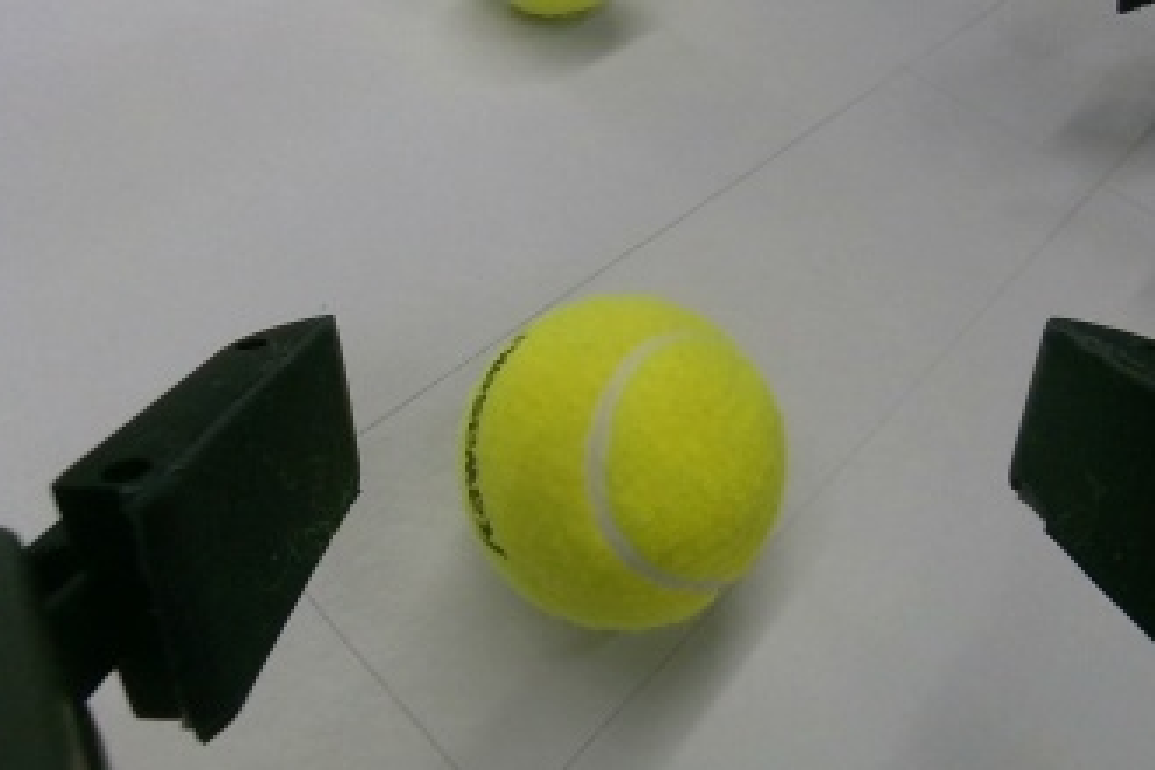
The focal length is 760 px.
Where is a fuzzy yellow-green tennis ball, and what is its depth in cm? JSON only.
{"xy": [624, 442], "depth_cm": 12.8}
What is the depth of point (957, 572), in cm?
19.2
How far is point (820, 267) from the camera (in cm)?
24.7
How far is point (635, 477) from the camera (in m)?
0.127
